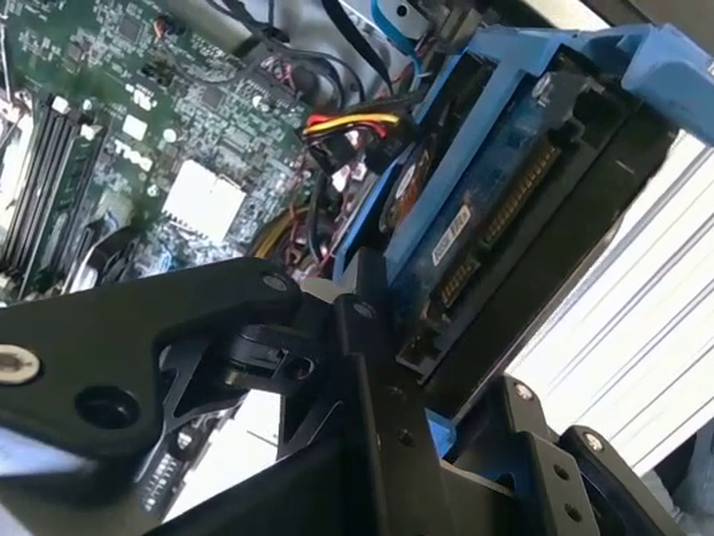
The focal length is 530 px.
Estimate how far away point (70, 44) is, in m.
0.32
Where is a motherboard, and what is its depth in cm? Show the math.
Position in the image: (157, 137)
Endpoints: (24, 150), (300, 150)
Size in pixels = 300 - 24 = 276 px
True size ≈ 18.5 cm
Distance from the camera = focal length * true size / size in pixels = 530 * 18.5 / 276 = 35.5 cm
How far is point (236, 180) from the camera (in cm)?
35.9
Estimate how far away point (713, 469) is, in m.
0.83
